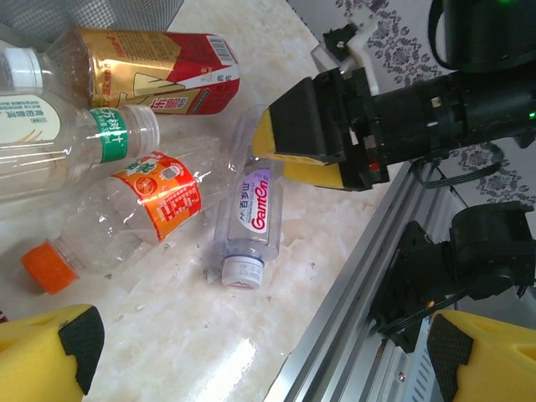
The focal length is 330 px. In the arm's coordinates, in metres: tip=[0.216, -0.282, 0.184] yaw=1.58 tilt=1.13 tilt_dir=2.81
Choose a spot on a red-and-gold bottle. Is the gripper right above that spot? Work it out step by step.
Red-and-gold bottle: pixel (160, 70)
Going straight down, the gripper lands at: (114, 371)
Gap right in the image ≈ -0.031 m, after correcting for the viewing angle (in raw pixels, the point is right of the landing spot)
Gap up in the image ≈ 0.205 m
Image right, in the arm's axes = (cos(yaw), sin(yaw)) = (cos(1.58), sin(1.58)) = (-0.009, 1.000)
Image up, in the arm's axes = (-sin(yaw), cos(yaw)) = (-1.000, -0.009)
Move = gap right * image right + gap up * image up = -0.031 * (-0.009, 1.000) + 0.205 * (-1.000, -0.009) = (-0.205, -0.033) m
New position = tip + move = (0.216, -0.282) + (-0.205, -0.033) = (0.011, -0.315) m
Length of the move = sqrt((-0.205)^2 + (-0.033)^2) = 0.208 m
Lined up (within 0.02 m)? 0.208 >= 0.02, so no
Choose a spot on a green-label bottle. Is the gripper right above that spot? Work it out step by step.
Green-label bottle: pixel (76, 138)
Going straight down, the gripper lands at: (114, 371)
Gap right in the image ≈ -0.067 m
Gap up in the image ≈ 0.125 m
Image right, in the arm's axes = (cos(yaw), sin(yaw)) = (cos(1.58), sin(1.58)) = (-0.009, 1.000)
Image up, in the arm's axes = (-sin(yaw), cos(yaw)) = (-1.000, -0.009)
Move = gap right * image right + gap up * image up = -0.067 * (-0.009, 1.000) + 0.125 * (-1.000, -0.009) = (-0.124, -0.068) m
New position = tip + move = (0.216, -0.282) + (-0.124, -0.068) = (0.092, -0.350) m
Length of the move = sqrt((-0.124)^2 + (-0.068)^2) = 0.141 m
Lined up (within 0.02 m)? 0.141 >= 0.02, so no
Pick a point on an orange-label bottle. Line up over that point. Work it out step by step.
Orange-label bottle: pixel (155, 197)
Going straight down, the gripper lands at: (114, 371)
Gap right in the image ≈ -0.012 m, after correcting for the viewing angle (in raw pixels, the point is right of the landing spot)
Gap up in the image ≈ 0.098 m
Image right, in the arm's axes = (cos(yaw), sin(yaw)) = (cos(1.58), sin(1.58)) = (-0.009, 1.000)
Image up, in the arm's axes = (-sin(yaw), cos(yaw)) = (-1.000, -0.009)
Move = gap right * image right + gap up * image up = -0.012 * (-0.009, 1.000) + 0.098 * (-1.000, -0.009) = (-0.098, -0.013) m
New position = tip + move = (0.216, -0.282) + (-0.098, -0.013) = (0.118, -0.295) m
Length of the move = sqrt((-0.098)^2 + (-0.013)^2) = 0.099 m
Lined up before moving (within 0.02 m)? 0.099 >= 0.02, so no
